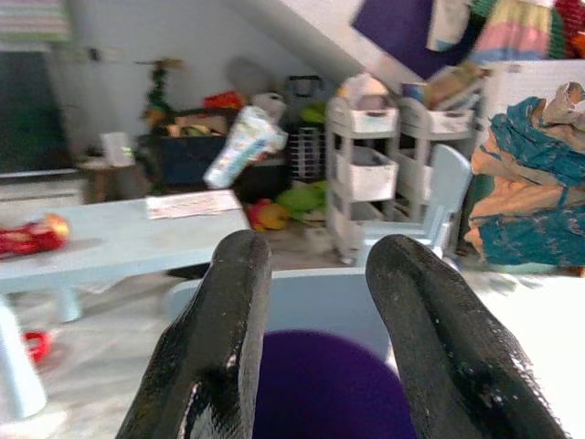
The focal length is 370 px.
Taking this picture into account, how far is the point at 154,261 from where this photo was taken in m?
0.98

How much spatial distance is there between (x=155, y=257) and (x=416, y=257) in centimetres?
98.7

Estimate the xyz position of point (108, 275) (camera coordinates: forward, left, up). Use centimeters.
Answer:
(96.0, 48.7, -14.3)

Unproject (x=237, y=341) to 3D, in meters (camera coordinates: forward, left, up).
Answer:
(0.060, 0.010, -0.020)

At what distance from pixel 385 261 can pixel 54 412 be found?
1.30 metres

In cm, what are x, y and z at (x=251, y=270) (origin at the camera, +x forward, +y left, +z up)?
(7.3, 0.9, -1.0)

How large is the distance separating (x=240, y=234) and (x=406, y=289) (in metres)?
0.04

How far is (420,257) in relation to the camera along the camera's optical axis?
0.272 feet

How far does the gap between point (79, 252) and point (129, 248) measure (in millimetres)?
128

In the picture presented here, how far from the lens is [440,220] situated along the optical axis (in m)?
1.39

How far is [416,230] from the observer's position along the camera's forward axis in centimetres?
149.5

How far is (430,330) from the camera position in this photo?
67 millimetres

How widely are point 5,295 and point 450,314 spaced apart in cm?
117.1

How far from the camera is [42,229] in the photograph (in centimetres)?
98.0

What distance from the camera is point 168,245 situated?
3.416ft

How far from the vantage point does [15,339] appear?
3.174 feet

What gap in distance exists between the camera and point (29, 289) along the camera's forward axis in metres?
0.93

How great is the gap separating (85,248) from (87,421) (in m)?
0.48
